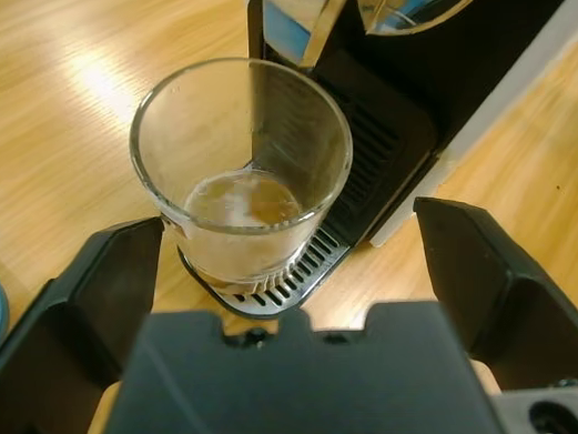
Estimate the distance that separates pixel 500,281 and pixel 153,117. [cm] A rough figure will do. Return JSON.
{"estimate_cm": 11}
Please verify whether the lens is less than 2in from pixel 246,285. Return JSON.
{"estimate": false}
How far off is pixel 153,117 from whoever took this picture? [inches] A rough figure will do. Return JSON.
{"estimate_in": 5}
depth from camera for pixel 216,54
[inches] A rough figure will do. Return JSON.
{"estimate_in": 11}
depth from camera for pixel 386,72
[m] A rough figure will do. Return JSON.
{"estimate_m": 0.11}
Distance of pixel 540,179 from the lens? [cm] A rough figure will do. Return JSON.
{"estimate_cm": 27}
